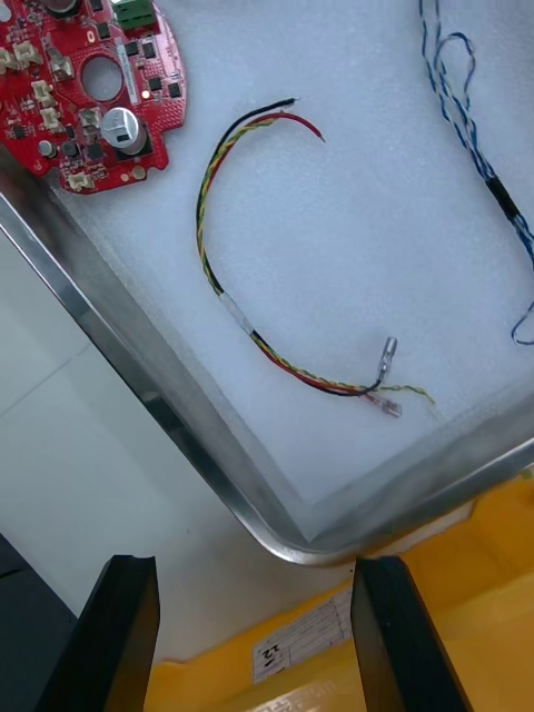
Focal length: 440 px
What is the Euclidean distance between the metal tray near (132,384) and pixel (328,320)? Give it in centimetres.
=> I'd say 9.9 centimetres.
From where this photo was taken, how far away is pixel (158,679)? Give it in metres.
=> It's roughly 0.275 metres from the lens.
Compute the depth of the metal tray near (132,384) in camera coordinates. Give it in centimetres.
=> 20.6 centimetres from the camera.
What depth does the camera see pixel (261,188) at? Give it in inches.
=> 8.0 inches from the camera.
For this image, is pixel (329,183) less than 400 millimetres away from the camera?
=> yes
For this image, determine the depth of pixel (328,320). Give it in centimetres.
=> Around 21.6 centimetres.
